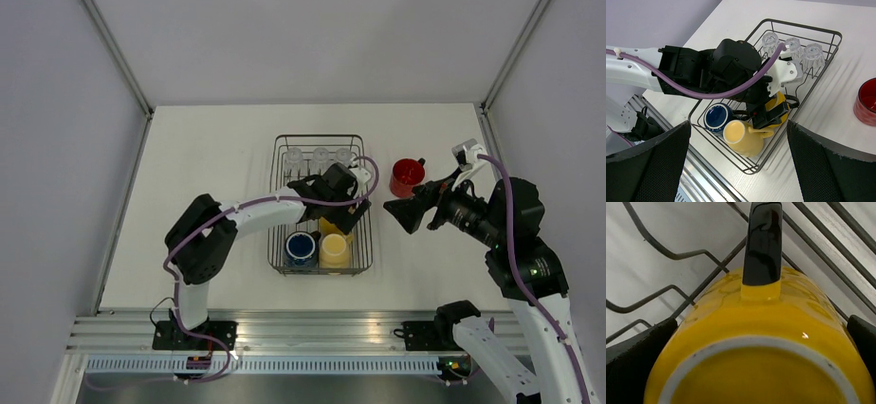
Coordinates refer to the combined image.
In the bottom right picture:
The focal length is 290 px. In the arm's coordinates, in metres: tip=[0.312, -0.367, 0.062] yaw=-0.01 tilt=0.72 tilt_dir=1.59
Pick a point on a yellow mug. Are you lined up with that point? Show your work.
Yellow mug: pixel (760, 389)
Going straight down, the gripper lands at: (759, 323)
Error right in the picture ≈ 0.002 m
Error up in the picture ≈ 0.001 m
Picture right, in the arm's axes = (cos(yaw), sin(yaw)) = (cos(-0.01), sin(-0.01)) = (1.000, -0.010)
Picture up, in the arm's axes = (-sin(yaw), cos(yaw)) = (0.010, 1.000)
Move = error right · picture right + error up · picture up = 0.002 · (1.000, -0.010) + 0.001 · (0.010, 1.000) = (0.002, 0.001) m
Goal = tip + move = (0.312, -0.367) + (0.002, 0.001) = (0.314, -0.366) m
Distance to move = √(0.002² + 0.001²) = 0.002 m
Lined up (within 0.02 m)? 0.002 < 0.02, so yes
